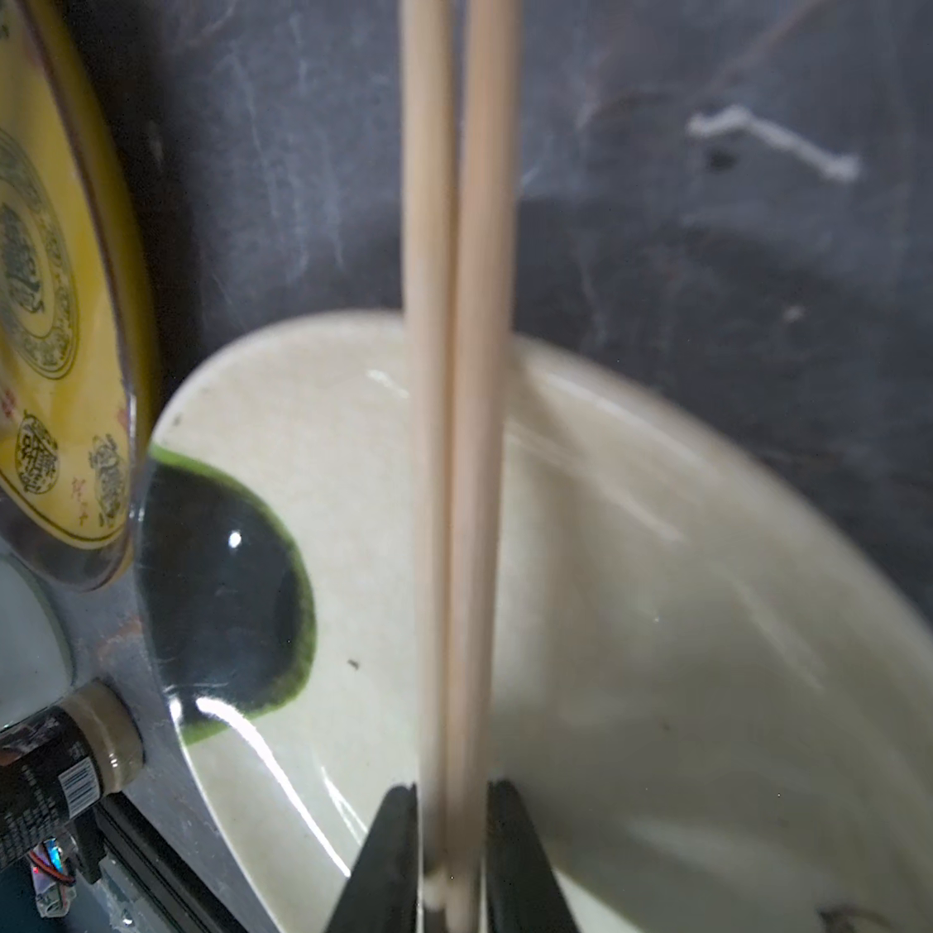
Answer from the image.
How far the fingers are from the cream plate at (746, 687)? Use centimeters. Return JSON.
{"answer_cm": 5.6}

